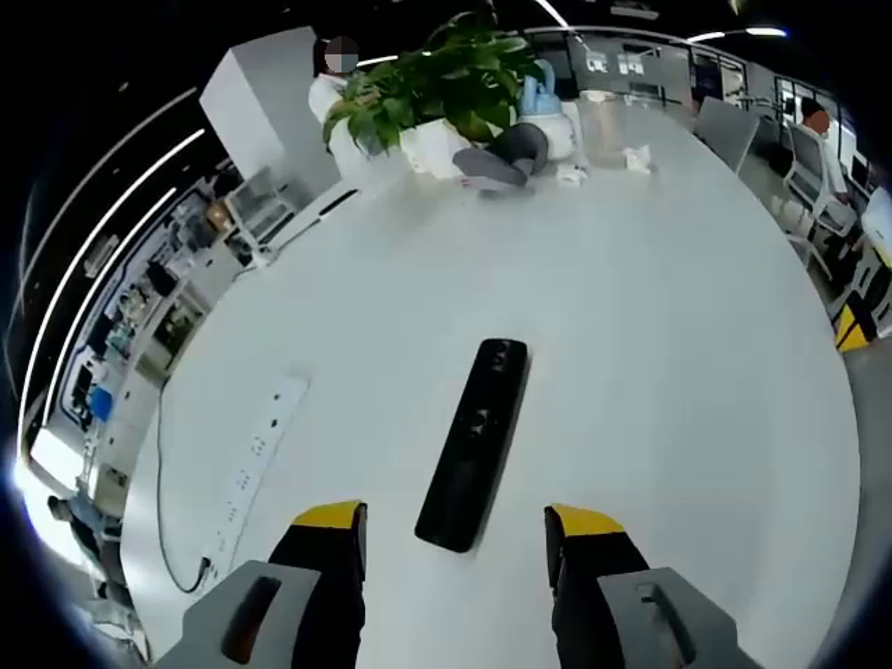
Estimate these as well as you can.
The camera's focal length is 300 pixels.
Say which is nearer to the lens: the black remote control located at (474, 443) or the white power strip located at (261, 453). black remote control
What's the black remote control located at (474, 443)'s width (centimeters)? 4.1
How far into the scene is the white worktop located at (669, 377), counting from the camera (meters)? 0.175
